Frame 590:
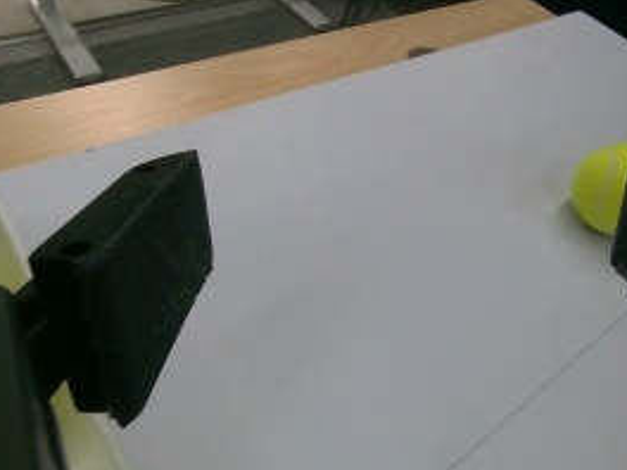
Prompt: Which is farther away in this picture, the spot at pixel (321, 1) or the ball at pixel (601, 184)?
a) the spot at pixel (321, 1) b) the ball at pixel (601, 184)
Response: a)

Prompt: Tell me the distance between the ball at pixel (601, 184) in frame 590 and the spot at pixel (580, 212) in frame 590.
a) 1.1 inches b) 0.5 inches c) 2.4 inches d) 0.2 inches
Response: a)

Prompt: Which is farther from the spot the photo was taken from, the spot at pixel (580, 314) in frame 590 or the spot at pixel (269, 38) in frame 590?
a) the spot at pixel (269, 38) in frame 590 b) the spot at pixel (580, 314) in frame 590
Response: a)

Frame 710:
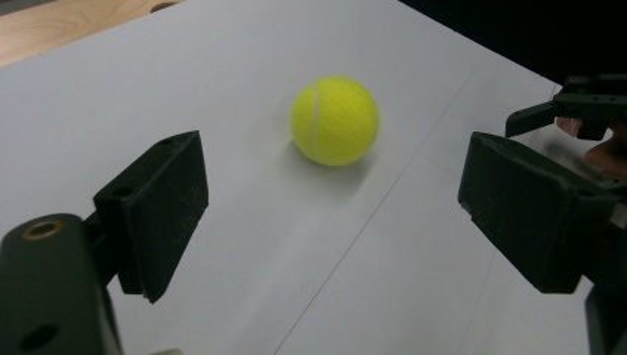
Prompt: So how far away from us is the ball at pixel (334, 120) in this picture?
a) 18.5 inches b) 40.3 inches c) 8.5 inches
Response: c)

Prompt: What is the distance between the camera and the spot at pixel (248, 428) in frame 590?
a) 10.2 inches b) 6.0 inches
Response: a)

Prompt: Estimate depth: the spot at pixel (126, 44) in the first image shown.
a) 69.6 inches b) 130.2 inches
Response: a)

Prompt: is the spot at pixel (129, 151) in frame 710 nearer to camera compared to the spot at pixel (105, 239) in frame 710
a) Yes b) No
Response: b)

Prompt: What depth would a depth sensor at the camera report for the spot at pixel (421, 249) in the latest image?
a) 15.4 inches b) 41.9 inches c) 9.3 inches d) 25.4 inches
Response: c)

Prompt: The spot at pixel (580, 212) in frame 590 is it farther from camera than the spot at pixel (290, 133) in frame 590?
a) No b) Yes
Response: a)

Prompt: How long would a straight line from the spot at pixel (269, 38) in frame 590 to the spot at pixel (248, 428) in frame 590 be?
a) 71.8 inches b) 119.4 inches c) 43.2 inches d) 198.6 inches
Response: a)

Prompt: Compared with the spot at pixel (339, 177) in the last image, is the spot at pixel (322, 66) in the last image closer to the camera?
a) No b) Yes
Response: a)

